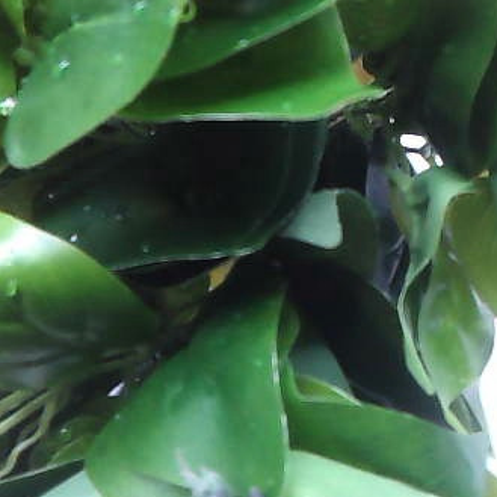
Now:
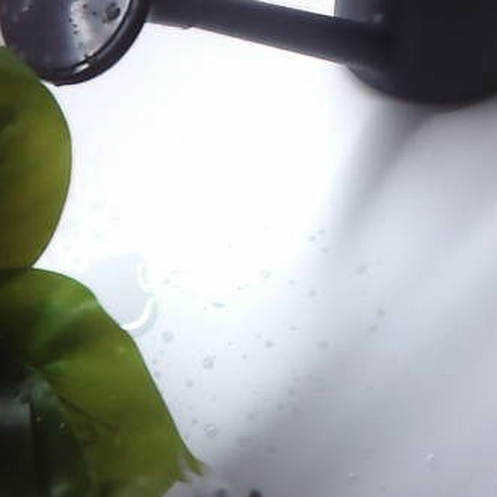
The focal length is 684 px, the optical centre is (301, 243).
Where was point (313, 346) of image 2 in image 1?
out of view
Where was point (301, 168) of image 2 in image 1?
out of view
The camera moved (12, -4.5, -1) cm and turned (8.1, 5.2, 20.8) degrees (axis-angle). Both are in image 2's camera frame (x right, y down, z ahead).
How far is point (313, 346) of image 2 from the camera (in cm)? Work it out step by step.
In image 1: out of view, so can't triangulate
Depth by eye: about 38.2 cm
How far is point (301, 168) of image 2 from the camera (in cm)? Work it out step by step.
In image 1: out of view, so can't triangulate
Depth by eye: about 43.7 cm
